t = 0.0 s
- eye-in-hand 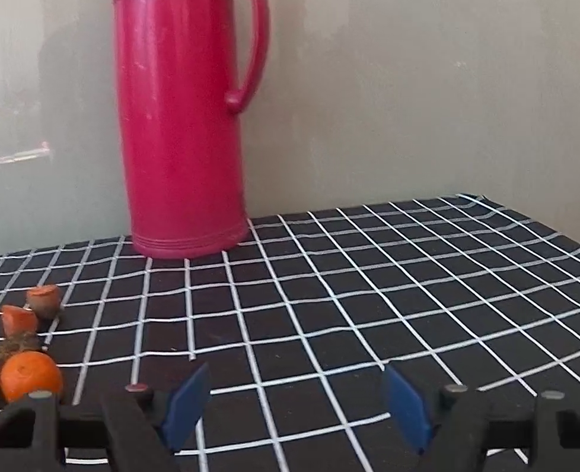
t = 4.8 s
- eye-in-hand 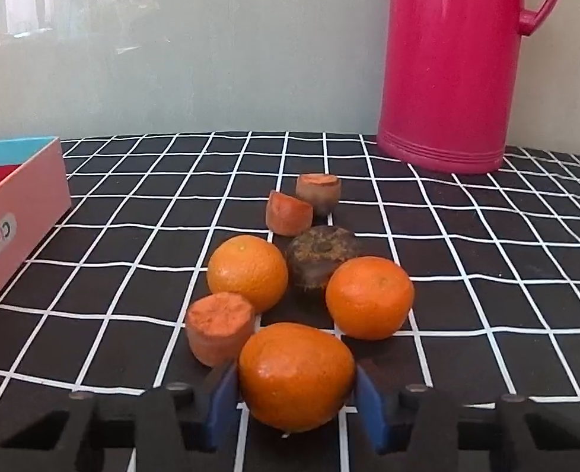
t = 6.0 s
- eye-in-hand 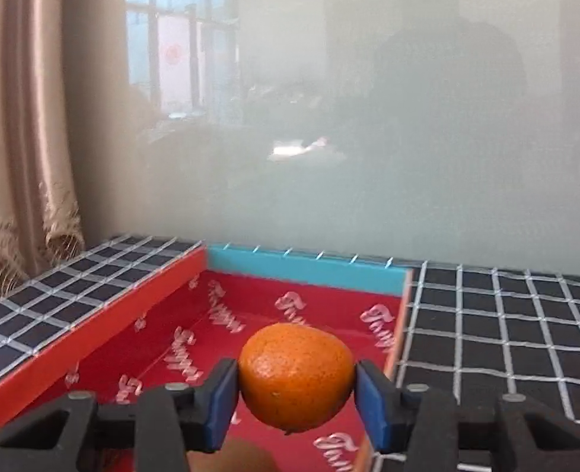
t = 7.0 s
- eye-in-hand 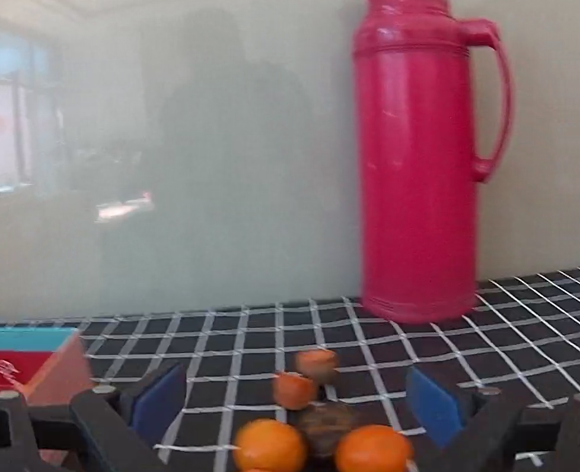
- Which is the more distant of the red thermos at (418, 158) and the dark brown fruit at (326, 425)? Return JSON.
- {"estimate": "red thermos"}
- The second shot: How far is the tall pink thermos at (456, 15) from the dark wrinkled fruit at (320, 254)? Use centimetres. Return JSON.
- {"estimate_cm": 25.6}
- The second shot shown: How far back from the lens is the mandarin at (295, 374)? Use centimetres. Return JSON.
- {"estimate_cm": 11.9}
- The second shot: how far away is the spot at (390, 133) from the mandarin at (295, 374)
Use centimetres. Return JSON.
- {"estimate_cm": 33.1}
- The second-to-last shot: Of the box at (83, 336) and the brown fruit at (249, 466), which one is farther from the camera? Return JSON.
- {"estimate": "box"}
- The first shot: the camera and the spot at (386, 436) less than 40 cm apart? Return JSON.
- {"estimate": true}
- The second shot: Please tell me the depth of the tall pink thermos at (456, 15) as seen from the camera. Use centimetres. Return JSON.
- {"estimate_cm": 32.4}
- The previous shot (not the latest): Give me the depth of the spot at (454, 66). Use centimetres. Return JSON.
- {"estimate_cm": 44.0}
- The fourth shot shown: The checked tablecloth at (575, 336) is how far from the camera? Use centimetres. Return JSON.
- {"estimate_cm": 35.2}
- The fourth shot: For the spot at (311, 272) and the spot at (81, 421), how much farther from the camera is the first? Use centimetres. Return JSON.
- {"estimate_cm": 46.5}
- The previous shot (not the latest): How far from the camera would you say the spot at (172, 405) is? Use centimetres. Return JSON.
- {"estimate_cm": 8.6}
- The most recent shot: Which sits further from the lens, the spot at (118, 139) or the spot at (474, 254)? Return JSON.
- {"estimate": "spot at (118, 139)"}
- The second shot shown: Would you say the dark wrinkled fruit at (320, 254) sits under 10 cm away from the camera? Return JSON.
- {"estimate": false}
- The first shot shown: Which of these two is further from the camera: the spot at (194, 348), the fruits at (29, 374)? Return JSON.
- {"estimate": "spot at (194, 348)"}
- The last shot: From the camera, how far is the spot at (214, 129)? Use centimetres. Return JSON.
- {"estimate_cm": 50.5}
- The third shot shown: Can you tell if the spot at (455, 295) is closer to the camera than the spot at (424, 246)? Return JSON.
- {"estimate": true}
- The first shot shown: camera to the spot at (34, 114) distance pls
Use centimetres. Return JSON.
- {"estimate_cm": 46.3}
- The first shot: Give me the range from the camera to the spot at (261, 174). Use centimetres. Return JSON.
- {"estimate_cm": 55.6}
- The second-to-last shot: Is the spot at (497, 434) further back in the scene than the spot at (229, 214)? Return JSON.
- {"estimate": false}
